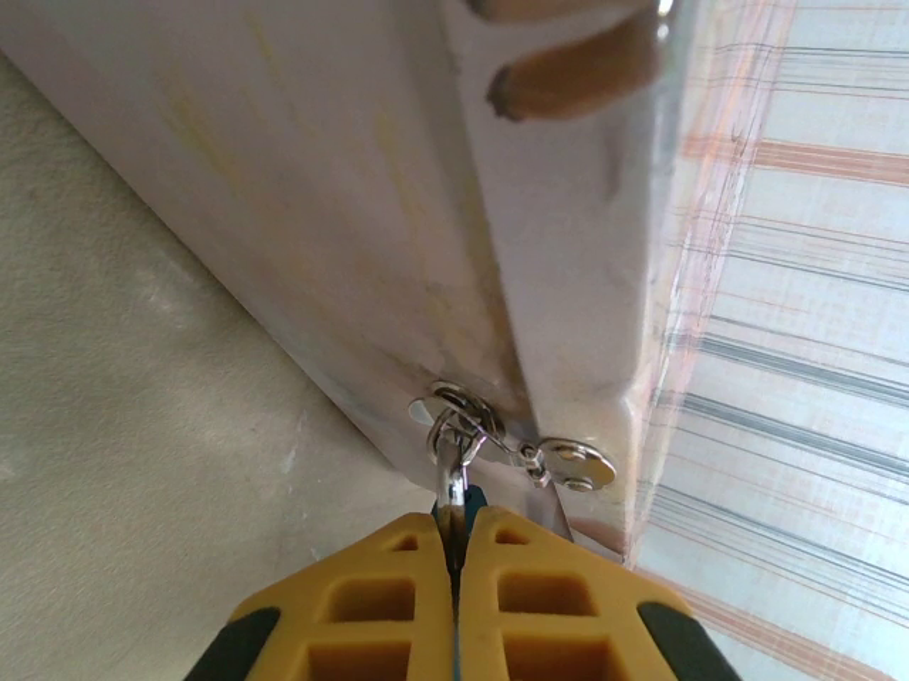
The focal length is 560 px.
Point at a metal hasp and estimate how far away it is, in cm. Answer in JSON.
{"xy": [573, 464], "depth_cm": 9.1}
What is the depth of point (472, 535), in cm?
8.0
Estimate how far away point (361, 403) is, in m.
0.137
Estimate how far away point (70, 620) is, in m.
0.110
